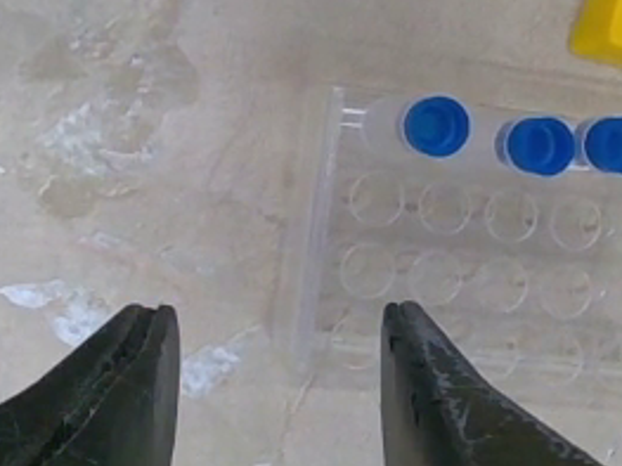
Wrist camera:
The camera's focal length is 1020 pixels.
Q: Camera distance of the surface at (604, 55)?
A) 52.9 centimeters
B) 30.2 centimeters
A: B
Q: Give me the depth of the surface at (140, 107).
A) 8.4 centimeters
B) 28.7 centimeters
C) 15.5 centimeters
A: B
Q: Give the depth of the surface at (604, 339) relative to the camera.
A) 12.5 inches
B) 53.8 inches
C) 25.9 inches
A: A
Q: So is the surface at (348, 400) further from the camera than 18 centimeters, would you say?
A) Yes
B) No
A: A
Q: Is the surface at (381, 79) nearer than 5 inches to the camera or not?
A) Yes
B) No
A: B
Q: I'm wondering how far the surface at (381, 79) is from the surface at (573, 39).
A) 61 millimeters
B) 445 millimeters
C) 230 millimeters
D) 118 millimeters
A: A
